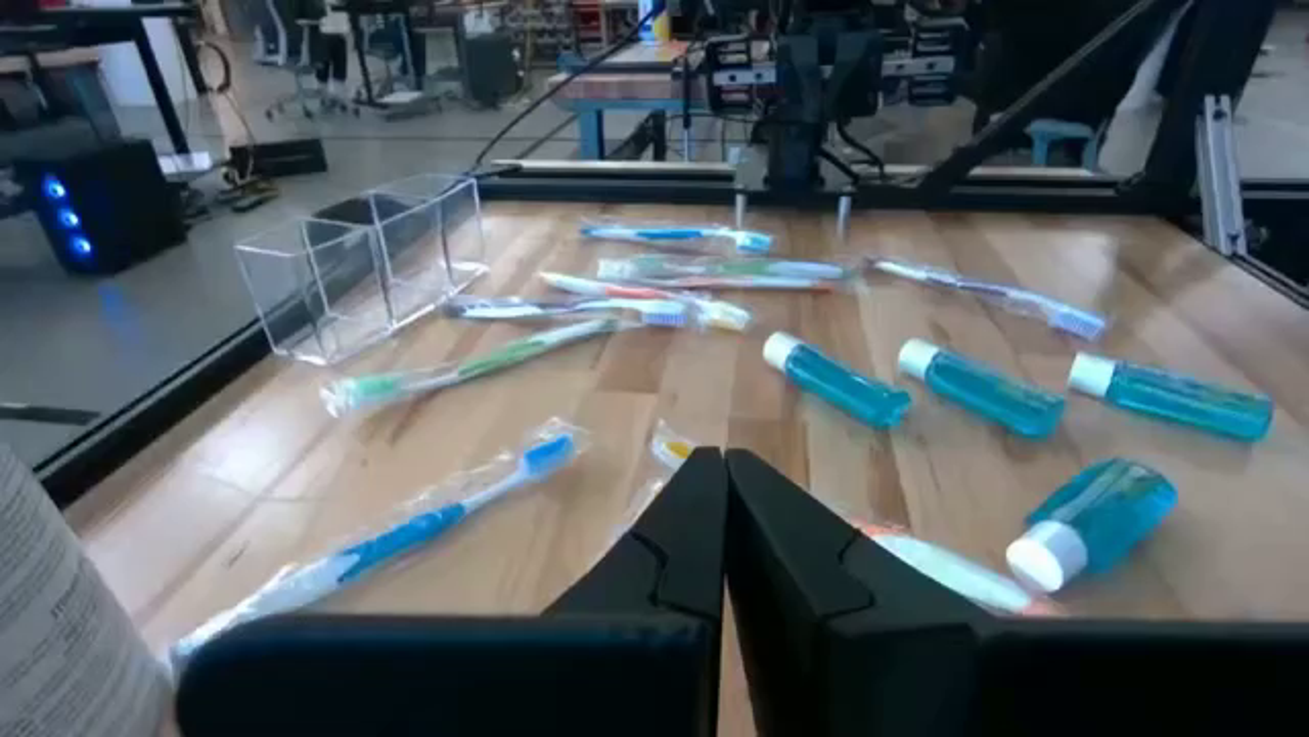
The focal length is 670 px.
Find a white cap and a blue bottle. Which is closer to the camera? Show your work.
White cap: at (1048, 553), depth ≈ 25.8 cm
Blue bottle: at (1007, 400), depth ≈ 35.4 cm
Compare the depths: 25.8 < 35.4
Answer: white cap
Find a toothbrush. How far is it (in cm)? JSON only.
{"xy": [301, 584], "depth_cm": 27.0}
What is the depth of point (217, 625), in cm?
25.8
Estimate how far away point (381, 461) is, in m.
0.344
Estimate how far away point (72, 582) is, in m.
0.196
